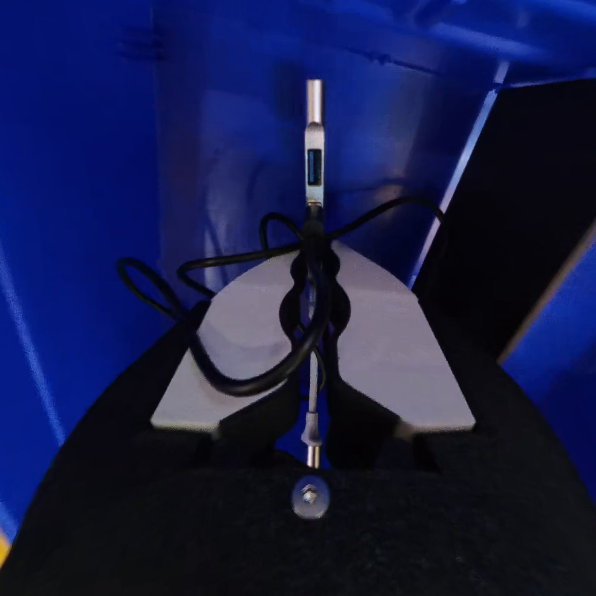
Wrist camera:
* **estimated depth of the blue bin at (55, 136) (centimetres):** 9
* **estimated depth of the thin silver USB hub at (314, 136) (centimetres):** 10
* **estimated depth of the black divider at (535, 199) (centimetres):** 8
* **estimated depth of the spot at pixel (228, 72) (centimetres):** 12
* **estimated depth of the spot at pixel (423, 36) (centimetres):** 8
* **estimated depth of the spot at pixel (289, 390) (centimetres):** 7
